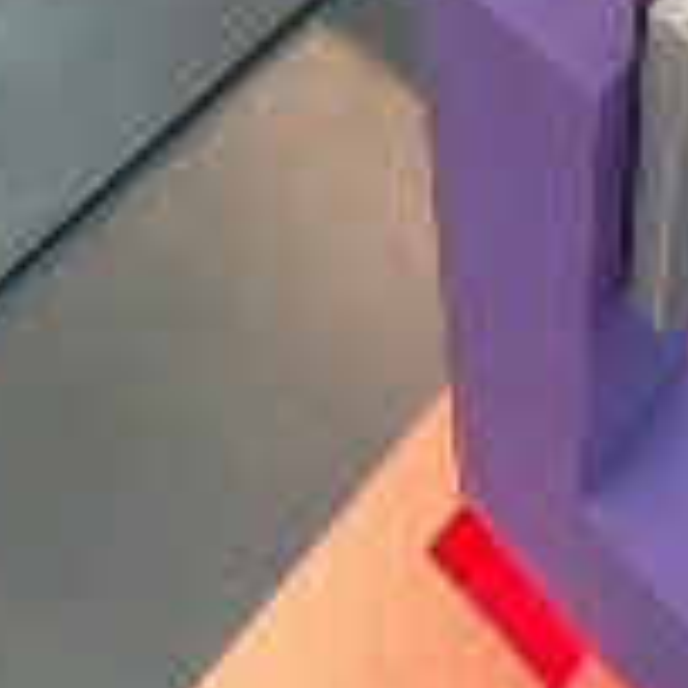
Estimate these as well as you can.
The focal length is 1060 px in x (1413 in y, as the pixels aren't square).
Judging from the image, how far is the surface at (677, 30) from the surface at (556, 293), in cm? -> It comes to 3.8 centimeters.
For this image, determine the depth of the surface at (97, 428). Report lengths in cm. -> It's about 50.9 centimeters away.
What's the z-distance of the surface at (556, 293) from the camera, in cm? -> The depth is 13.6 centimeters.
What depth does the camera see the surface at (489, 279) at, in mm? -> Looks like 149 millimeters.
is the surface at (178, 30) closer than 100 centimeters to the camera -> yes
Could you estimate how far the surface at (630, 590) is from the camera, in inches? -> 6.3 inches or so.
